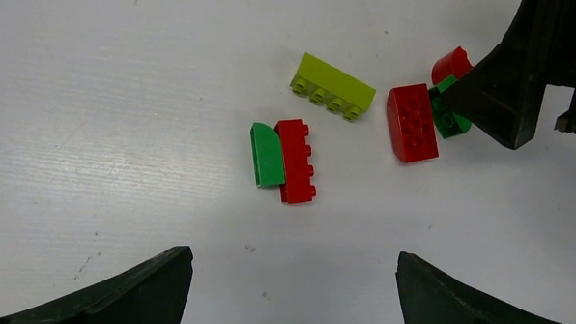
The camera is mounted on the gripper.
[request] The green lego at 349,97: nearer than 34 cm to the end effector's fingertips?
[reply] Yes
